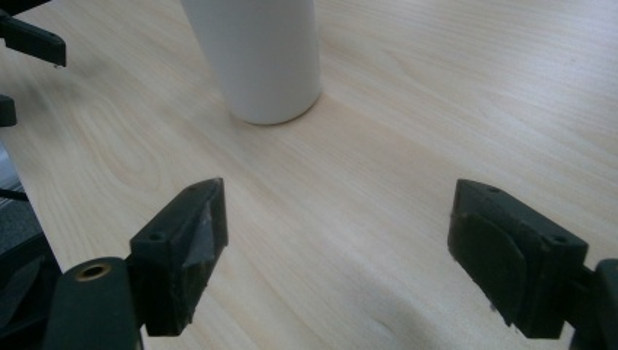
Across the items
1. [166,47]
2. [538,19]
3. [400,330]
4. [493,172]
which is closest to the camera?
[400,330]

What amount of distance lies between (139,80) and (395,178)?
0.233 meters

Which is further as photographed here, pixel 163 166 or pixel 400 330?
pixel 163 166

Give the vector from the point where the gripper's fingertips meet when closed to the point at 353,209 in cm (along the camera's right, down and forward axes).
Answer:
(1.5, 1.2, 5.5)

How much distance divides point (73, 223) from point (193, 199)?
0.502 feet

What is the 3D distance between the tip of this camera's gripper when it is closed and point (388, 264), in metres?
0.057

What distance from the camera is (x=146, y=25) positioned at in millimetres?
337

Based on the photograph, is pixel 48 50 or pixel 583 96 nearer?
pixel 583 96

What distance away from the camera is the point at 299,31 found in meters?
0.174

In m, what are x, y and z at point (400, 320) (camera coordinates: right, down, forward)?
(0.039, 0.061, 0.133)

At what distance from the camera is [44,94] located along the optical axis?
28.1 centimetres

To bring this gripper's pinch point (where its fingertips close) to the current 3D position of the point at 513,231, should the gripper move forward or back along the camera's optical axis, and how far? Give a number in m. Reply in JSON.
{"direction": "back", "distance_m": 0.039}

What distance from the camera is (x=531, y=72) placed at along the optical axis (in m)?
0.212

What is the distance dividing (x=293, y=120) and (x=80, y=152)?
0.510 ft

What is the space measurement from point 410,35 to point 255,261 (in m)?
0.216

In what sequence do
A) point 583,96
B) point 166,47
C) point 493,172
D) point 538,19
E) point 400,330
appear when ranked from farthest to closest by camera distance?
point 166,47 > point 538,19 > point 583,96 > point 493,172 > point 400,330

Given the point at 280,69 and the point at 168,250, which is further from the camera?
the point at 280,69

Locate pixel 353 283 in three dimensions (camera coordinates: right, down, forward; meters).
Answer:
(0.021, 0.050, 0.144)

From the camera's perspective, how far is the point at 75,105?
263mm

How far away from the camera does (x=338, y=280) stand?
0.146 m

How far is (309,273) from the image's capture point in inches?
5.91

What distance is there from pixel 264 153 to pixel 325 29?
0.146 m

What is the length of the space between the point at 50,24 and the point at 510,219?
0.499 metres

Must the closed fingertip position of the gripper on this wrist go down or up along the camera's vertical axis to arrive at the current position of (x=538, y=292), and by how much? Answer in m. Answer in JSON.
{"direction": "down", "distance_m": 0.019}

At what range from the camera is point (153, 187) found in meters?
0.196

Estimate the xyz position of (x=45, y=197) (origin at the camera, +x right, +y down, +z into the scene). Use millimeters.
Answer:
(-170, 15, 204)

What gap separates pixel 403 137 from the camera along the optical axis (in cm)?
19.3
